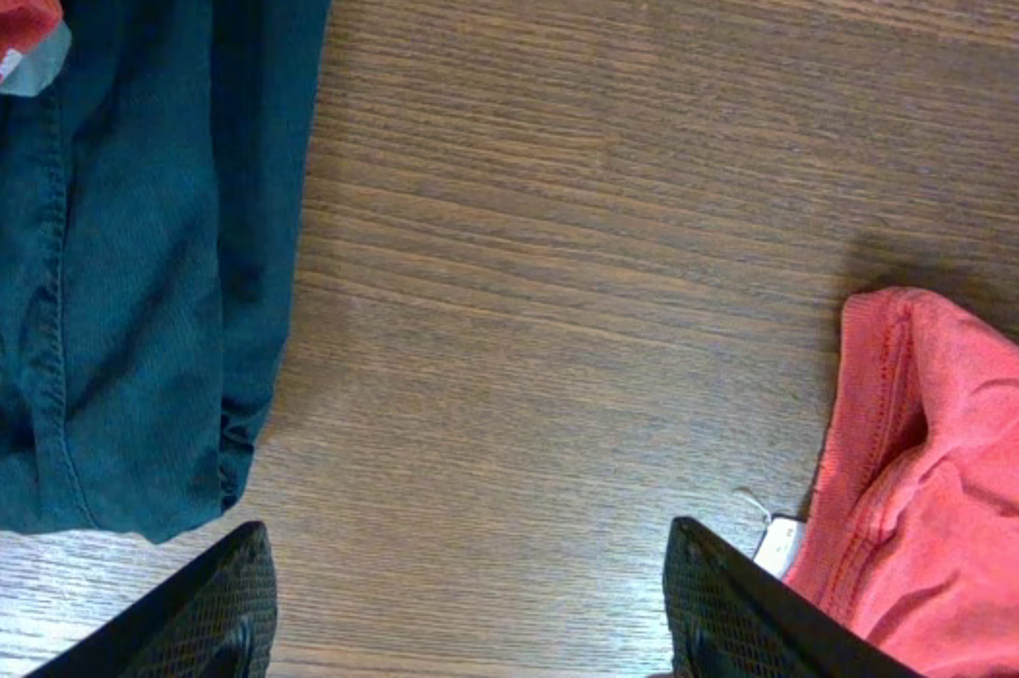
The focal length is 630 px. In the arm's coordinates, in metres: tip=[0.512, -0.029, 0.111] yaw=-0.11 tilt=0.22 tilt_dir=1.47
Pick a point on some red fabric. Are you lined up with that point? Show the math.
Red fabric: at (944, 562)
Where the gripper would land: (474, 350)
Offset right in the image ≈ 0.163 m
Offset up in the image ≈ -0.071 m
Image right, in the arm's axes = (cos(yaw), sin(yaw)) = (cos(-0.11), sin(-0.11)) = (0.994, -0.110)
Image up, in the arm's axes = (-sin(yaw), cos(yaw)) = (0.110, 0.994)
Move = offset right * image right + offset up * image up = 0.163 * (0.994, -0.110) + (-0.071) * (0.110, 0.994) = (0.154, -0.089) m
Target = tip + move = (0.512, -0.029) + (0.154, -0.089) = (0.666, -0.118) m
Length of the move = sqrt(0.154^2 + (-0.089)^2) = 0.178 m
Lined up (within 0.02 m)? 0.178 >= 0.02, so no
